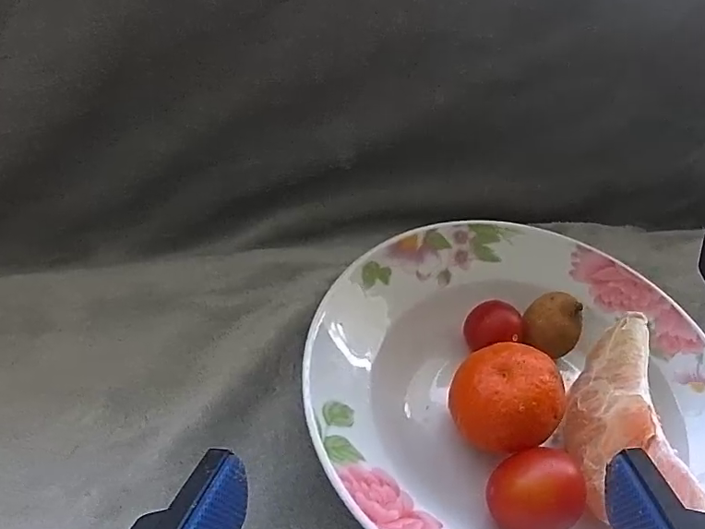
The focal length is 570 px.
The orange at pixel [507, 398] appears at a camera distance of 7.3 inches.
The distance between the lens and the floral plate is 8.4 inches.
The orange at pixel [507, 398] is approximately 1.6 inches in width.
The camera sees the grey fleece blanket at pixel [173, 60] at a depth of 8.0 inches.
